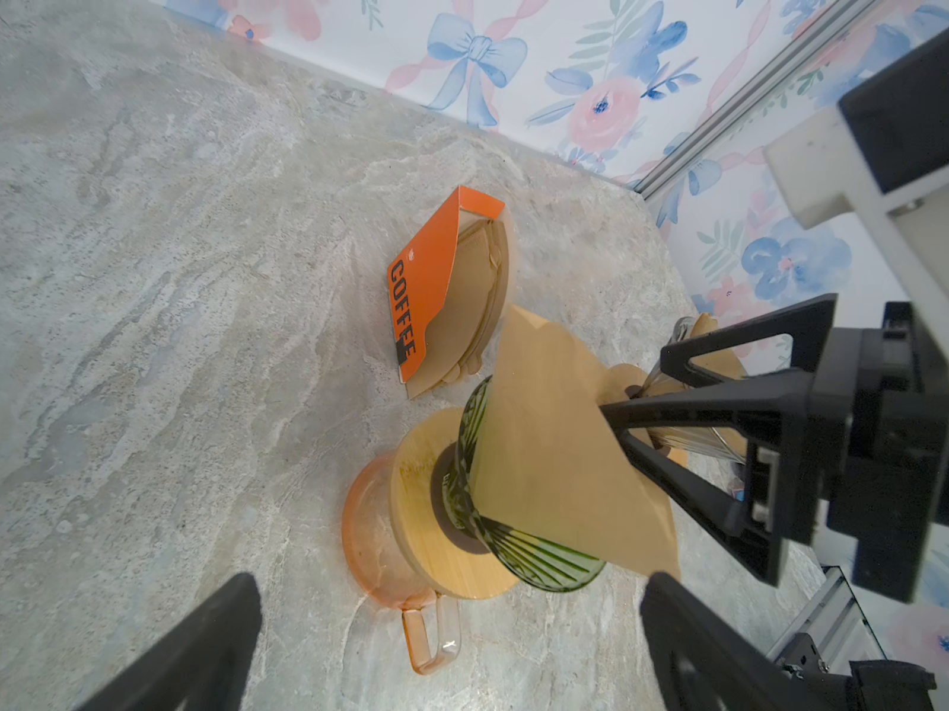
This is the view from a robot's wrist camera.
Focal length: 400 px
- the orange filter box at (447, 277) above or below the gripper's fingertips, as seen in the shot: above
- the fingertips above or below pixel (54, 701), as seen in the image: above
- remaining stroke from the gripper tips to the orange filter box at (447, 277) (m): 0.23
